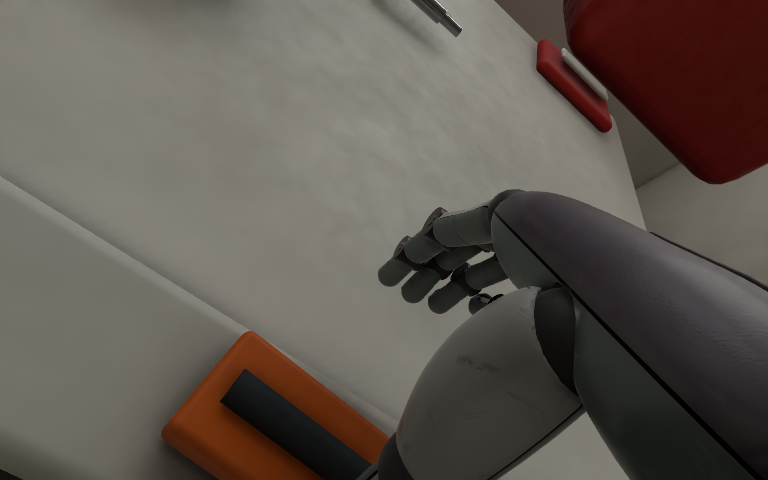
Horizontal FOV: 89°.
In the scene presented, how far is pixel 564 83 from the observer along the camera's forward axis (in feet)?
2.781

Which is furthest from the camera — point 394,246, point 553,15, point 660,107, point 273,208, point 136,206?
point 553,15

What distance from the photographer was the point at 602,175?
2.452 ft

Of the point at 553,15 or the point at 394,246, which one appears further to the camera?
the point at 553,15

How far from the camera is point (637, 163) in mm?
2666

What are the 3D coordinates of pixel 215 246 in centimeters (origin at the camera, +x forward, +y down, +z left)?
(23.8, 0.4, 10.2)

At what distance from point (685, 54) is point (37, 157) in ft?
4.493

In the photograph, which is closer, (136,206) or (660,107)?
(136,206)

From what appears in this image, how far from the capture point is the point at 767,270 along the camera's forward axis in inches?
68.92

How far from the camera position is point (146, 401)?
165 millimetres

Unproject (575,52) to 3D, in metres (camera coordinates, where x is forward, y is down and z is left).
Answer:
(1.149, -0.549, -0.561)

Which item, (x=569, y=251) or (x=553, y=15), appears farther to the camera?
(x=553, y=15)

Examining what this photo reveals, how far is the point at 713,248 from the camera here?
6.652ft

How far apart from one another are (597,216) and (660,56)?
1294 millimetres

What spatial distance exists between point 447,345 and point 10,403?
0.162m

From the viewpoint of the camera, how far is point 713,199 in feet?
7.243

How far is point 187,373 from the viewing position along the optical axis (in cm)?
17.8

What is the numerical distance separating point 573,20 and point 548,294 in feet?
4.395

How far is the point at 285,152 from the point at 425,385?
257mm

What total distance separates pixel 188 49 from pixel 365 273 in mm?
223

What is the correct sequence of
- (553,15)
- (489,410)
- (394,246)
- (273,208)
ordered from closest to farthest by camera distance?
(489,410) → (273,208) → (394,246) → (553,15)

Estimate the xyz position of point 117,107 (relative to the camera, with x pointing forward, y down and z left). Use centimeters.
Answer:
(24.8, -8.4, 16.8)

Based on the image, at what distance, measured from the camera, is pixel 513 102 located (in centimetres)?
67.1
